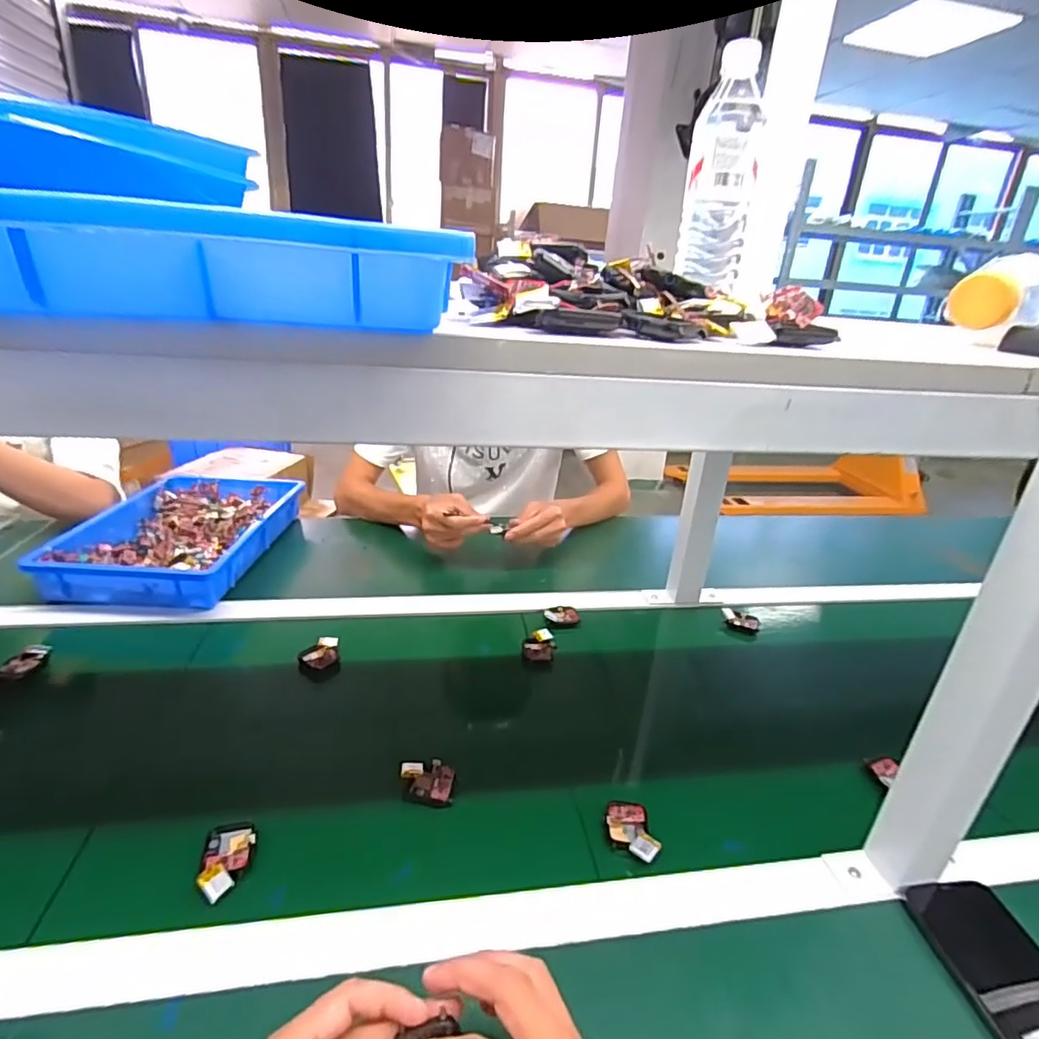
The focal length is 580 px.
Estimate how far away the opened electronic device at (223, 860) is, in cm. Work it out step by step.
Opposite edges: (234, 825), (213, 905)
True size ≈ 6.5 cm
Size in the image = √((234 − 213)² + (905 − 825)²) = 83 px
Depth = focal length × true size / size in the image = 580 × 6.5 / 83 = 45.4 cm
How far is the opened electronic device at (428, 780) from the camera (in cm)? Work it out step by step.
Opposite edges: (399, 777), (456, 777)
True size ≈ 5.3 cm
Size in the image = 456 − 399 = 57 px
Depth = focal length × true size / size in the image = 580 × 5.3 / 57 = 53.9 cm
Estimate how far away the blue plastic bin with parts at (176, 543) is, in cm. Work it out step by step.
Opposite edges: (20, 570), (300, 484)
True size ≈ 46.0 cm
Size in the image = √((300 − 20)² + (570 − 484)²) = 293 px
Depth = focal length × true size / size in the image = 580 × 46.0 / 293 = 91.1 cm
